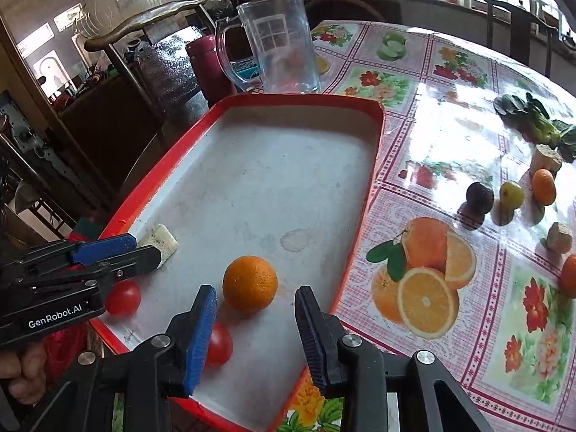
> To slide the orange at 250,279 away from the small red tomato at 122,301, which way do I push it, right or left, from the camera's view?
right
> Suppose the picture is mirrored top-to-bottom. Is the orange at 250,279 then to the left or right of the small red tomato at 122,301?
right
